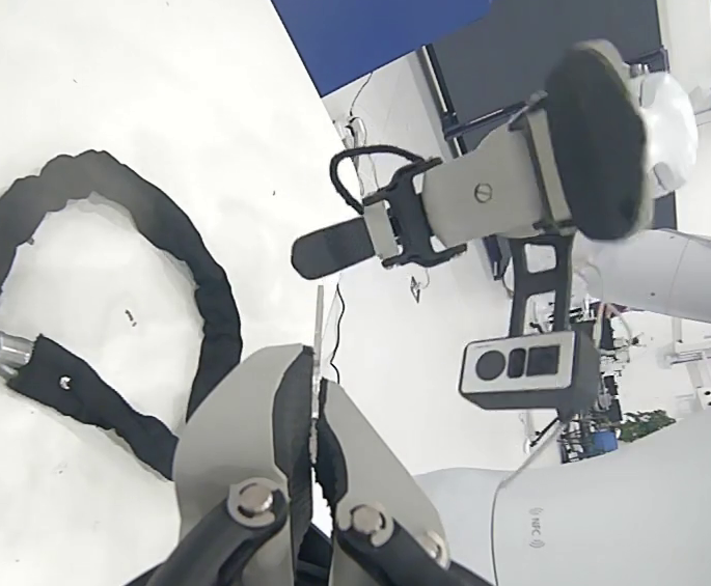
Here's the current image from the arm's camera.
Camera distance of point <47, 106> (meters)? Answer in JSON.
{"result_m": 0.325}
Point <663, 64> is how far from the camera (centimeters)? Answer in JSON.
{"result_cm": 383.5}
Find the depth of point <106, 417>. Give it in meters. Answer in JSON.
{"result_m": 0.276}
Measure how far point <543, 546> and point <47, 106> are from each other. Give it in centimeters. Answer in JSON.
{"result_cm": 50.6}
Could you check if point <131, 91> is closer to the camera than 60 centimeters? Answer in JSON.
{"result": true}
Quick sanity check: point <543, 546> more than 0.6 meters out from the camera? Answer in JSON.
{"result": false}
